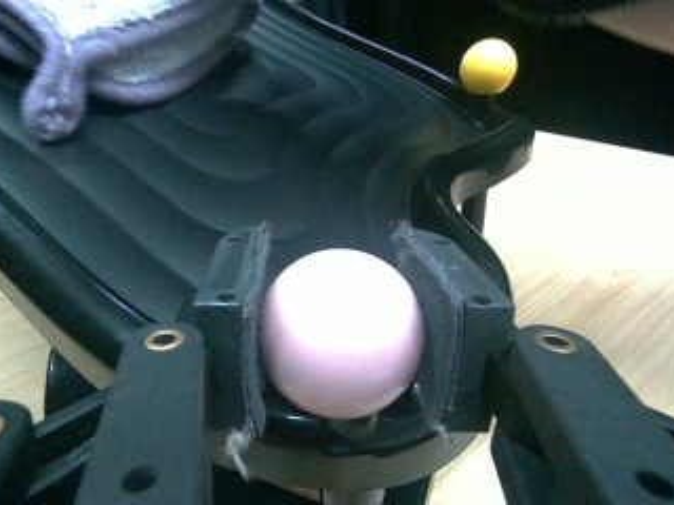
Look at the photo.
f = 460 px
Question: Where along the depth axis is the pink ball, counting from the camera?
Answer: 3.2 inches

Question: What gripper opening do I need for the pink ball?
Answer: 1.2 inches

